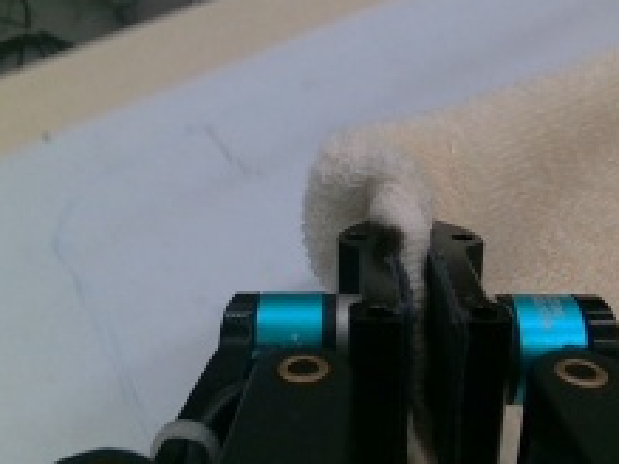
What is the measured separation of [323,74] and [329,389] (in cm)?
21.4

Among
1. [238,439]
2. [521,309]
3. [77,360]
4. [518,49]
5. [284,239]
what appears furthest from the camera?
[518,49]

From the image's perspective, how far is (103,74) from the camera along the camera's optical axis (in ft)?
0.962

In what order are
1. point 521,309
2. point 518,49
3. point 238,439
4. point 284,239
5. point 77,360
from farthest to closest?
point 518,49 → point 284,239 → point 77,360 → point 521,309 → point 238,439

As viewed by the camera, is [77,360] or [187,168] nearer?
[77,360]

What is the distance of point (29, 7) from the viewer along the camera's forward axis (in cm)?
141.1

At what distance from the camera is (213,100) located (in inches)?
10.29

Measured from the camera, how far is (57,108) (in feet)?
0.911

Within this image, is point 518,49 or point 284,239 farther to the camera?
point 518,49

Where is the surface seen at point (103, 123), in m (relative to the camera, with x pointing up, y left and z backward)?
(0.045, 0.085, -0.259)

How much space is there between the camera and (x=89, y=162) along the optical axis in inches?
9.64

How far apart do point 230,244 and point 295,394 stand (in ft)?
0.488

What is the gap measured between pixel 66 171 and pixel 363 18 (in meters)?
0.149

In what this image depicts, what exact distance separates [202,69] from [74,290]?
0.403 ft

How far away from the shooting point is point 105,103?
276 millimetres

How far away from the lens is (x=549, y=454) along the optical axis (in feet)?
0.219

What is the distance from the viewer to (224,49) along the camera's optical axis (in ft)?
0.958

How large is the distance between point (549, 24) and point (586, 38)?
0.060 feet

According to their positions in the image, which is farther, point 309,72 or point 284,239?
point 309,72

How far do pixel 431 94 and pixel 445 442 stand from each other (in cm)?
19.2

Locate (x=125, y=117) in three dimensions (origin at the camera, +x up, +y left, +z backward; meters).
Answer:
(0.047, 0.075, -0.259)

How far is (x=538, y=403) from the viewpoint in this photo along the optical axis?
0.070 meters

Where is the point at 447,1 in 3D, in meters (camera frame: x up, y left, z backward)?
(0.111, -0.067, -0.293)
